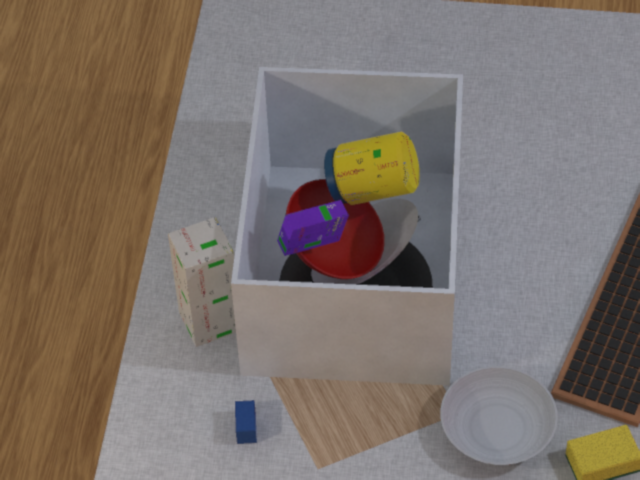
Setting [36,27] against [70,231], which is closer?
[70,231]

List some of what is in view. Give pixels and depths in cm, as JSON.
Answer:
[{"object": "jar", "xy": [372, 169], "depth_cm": 265.9}, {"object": "block", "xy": [245, 422], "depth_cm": 261.5}]

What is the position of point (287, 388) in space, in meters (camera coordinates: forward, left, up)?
(2.688, 0.046, -0.212)

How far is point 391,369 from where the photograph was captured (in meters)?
2.663

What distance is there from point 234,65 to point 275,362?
622 mm

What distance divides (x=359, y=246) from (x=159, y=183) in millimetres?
1217

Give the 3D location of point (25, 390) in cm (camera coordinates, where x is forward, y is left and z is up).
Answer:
(359.4, 56.2, -28.7)

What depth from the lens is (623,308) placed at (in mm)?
2740

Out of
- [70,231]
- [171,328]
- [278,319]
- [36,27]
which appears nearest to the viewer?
[278,319]

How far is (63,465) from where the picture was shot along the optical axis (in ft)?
11.445

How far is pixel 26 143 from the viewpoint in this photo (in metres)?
3.983

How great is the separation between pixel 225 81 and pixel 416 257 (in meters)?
0.484

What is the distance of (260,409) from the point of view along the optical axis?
8.753ft

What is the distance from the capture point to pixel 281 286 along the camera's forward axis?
2528 mm

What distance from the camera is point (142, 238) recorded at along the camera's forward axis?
3816 mm

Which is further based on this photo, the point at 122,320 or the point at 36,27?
the point at 36,27

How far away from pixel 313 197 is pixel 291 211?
0.167 ft

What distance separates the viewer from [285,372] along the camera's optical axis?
268.9cm
